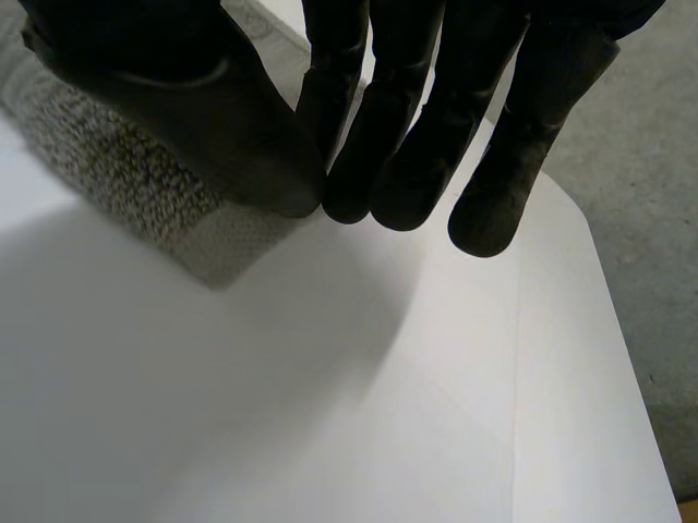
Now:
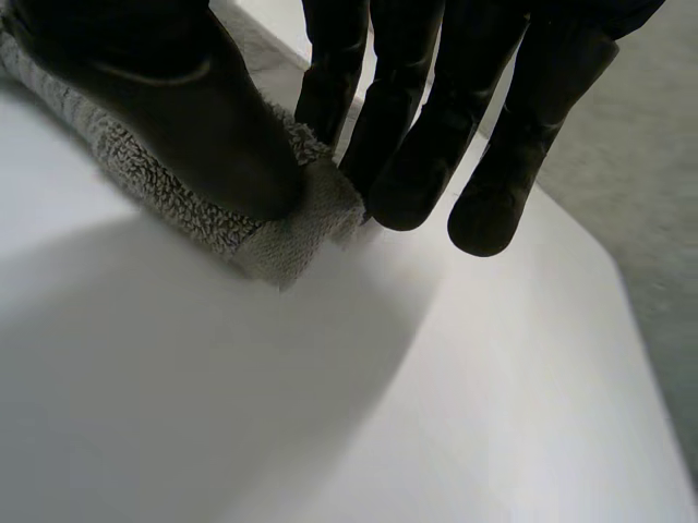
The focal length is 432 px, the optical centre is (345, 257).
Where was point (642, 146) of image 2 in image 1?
[616, 106]
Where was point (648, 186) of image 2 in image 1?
[620, 145]
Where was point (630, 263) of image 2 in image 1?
[601, 218]
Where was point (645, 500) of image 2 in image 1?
[613, 433]
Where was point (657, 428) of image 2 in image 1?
[623, 371]
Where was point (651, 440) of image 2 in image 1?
[619, 382]
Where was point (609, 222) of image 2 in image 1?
[582, 180]
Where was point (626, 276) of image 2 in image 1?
[596, 230]
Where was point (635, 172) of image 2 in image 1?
[608, 131]
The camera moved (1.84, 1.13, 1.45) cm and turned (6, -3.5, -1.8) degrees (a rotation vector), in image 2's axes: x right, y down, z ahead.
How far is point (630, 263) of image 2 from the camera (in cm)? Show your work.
Match in image 1: (601, 218)
Lens distortion: small
With the camera's turn undone = (601, 218) rotated by (-6, 3.5, 1.8) degrees = (638, 271)
Parallax in x = 638 - 630 = 8 px, too small to triangulate
Estimated depth: about 58.4 cm
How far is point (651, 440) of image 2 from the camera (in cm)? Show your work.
Match in image 1: (619, 382)
Lens distortion: small
With the camera's turn undone = (619, 382) rotated by (-6, 3.5, 1.8) degrees = (664, 449)
Parallax in x = 664 - 651 = 13 px
Pixels from centre = 664 - 345 = 319 px
Depth = (focal length * move right - pixels from centre * move ahead) / parallax = (432 * 1.84 - 319 * 1.45) / 13 = (794.88 - 462.55) / 13 = 332.33 / 13 = 25.6 cm
